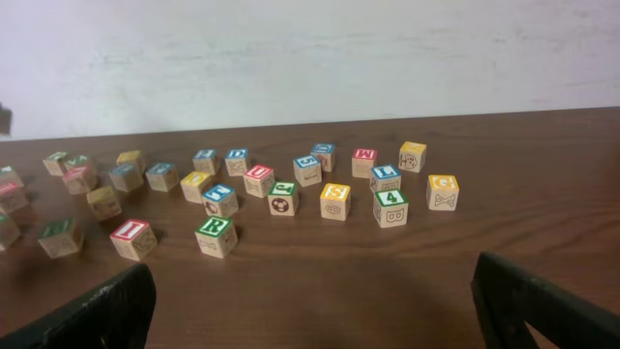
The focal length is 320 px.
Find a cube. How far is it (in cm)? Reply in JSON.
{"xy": [442, 188], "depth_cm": 35.5}
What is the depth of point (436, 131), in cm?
54.4
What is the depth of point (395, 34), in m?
0.527
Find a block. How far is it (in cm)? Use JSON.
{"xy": [134, 240], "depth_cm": 32.7}
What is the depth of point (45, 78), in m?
0.602
